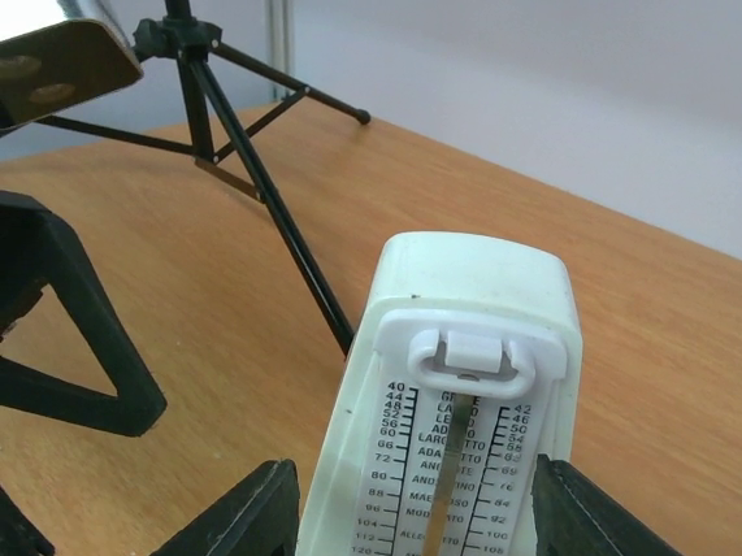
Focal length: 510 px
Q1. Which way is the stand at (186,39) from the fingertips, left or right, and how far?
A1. About 7.1 inches to the left, I think.

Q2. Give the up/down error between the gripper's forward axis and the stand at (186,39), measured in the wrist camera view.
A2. Target offset 3.5 inches up.

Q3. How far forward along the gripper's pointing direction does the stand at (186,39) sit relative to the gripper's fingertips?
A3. The stand at (186,39) is 14.8 inches ahead.

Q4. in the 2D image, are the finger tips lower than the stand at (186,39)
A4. Yes.

